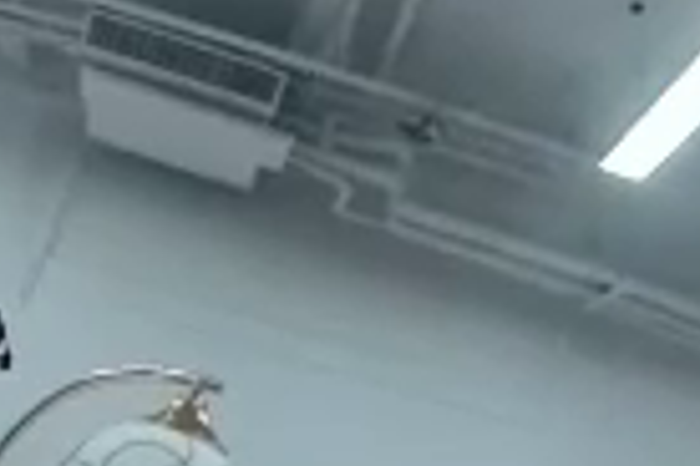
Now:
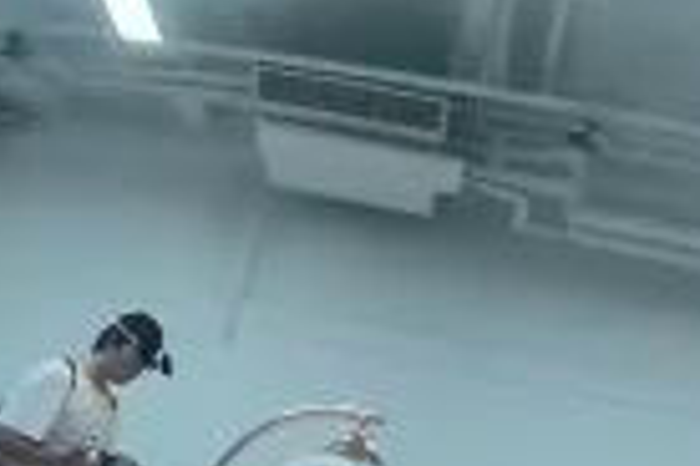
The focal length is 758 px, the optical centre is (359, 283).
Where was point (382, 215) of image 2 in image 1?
[199, 183]
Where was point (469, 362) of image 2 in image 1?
[274, 343]
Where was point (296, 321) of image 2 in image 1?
[99, 284]
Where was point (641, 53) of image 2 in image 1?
[483, 55]
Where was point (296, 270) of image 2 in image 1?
[105, 231]
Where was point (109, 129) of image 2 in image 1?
out of view
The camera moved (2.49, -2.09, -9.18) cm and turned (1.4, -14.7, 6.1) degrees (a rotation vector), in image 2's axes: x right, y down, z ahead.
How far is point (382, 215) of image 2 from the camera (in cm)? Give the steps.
Same point in image 1: (199, 183)
Lens distortion: small
Corrected for the turn = (199, 183) rotated by (-1.4, 14.7, -6.1) degrees = (387, 211)
Parallax in x = 387 - 382 = 5 px, too small to triangulate
Estimated depth ≈ 389.8 cm
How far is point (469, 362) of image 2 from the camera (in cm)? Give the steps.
Same point in image 1: (274, 343)
Lens distortion: small
Corrected for the turn = (274, 343) rotated by (-1.4, 14.7, -6.1) degrees = (477, 360)
Parallax in x = 477 - 469 = 8 px, too small to triangulate
Estimated depth ≈ 358.9 cm
